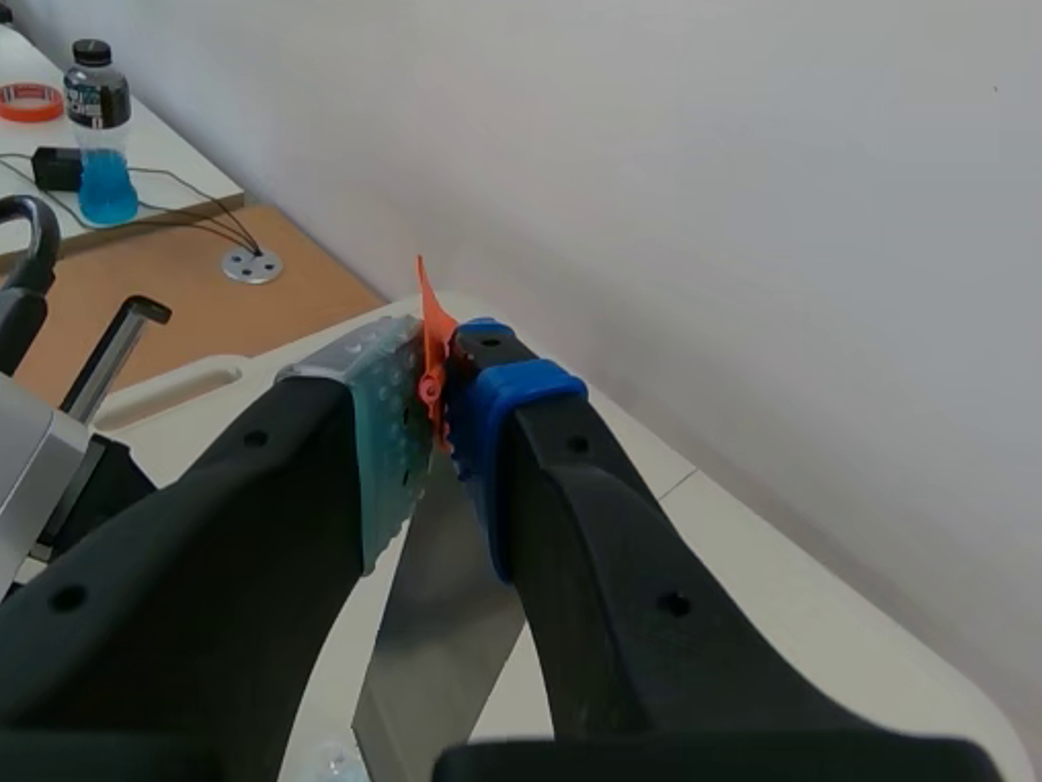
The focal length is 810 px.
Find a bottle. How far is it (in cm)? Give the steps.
Pixel: (99, 99)
Edges: (91, 40), (113, 222)
Apparent size = √((113 - 91)² + (222 - 40)²) = 183 px
True size ≈ 22.1 cm
Depth = focal length × true size / apparent size = 810 × 22.1 / 183 = 97.8 cm
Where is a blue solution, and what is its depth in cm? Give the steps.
Pixel: (107, 200)
Edges: (108, 150), (108, 224)
Apparent size = 224 - 150 = 74 px
True size ≈ 9.1 cm
Depth = focal length × true size / apparent size = 810 × 9.1 / 74 = 99.6 cm
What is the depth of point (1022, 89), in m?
0.50
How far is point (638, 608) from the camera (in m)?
0.07
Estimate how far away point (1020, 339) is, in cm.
54.8
